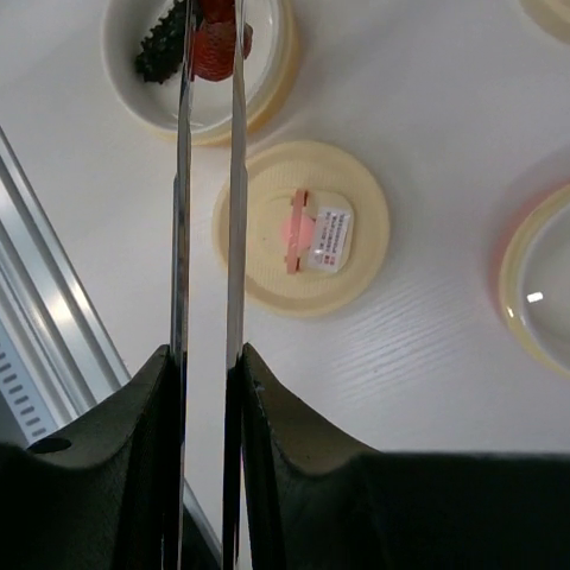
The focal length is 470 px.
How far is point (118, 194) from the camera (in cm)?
35.4
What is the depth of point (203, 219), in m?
0.337
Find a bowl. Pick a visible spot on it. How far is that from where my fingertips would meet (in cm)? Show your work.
Where the fingertips would meet: pixel (205, 352), depth ≈ 14.9 cm
Bowl: pixel (548, 270), depth ≈ 27.2 cm
Ahead = object depth - fingertip depth = 27.2 - 14.9 = 12.3 cm
Right of the fingertips ≈ 19.9 cm
Down from the fingertips ≈ -3.1 cm
Distance = √(ahead² + right² + down²) = √(12.3² + 19.9² + (-3.1)²) = 23.6 cm
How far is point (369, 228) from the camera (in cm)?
28.9
